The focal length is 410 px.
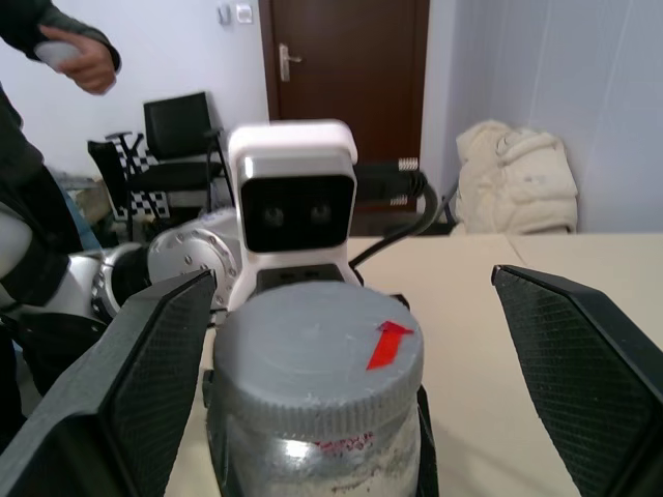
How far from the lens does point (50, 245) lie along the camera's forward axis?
307 mm

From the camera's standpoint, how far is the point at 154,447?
6.7cm

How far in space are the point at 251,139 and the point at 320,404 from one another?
0.098m

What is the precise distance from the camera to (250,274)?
0.172 meters

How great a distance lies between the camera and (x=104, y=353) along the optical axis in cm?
6.3

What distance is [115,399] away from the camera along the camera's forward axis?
5.7 cm

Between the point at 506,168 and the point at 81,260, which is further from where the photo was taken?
the point at 506,168

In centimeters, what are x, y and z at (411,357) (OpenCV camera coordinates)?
(1.8, 2.3, 8.7)

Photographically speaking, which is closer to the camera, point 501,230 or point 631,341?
point 631,341

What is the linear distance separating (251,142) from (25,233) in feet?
0.804

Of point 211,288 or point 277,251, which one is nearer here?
point 211,288

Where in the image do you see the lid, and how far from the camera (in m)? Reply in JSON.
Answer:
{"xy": [310, 346], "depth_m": 0.087}

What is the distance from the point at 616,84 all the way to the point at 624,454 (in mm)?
1115

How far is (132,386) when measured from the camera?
6.1cm

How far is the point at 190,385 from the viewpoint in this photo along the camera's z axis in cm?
8.1

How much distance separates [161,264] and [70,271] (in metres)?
0.075

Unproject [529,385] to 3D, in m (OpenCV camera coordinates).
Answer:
(0.044, 0.030, 0.088)

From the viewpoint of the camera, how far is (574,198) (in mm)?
1034
